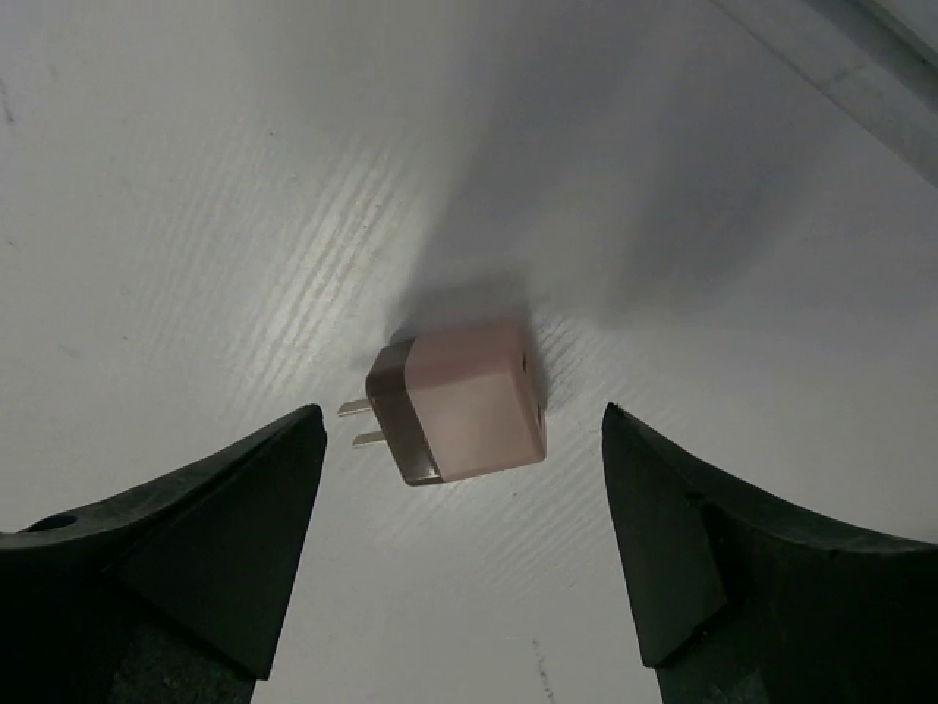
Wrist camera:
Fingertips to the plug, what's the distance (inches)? 0.6 in.
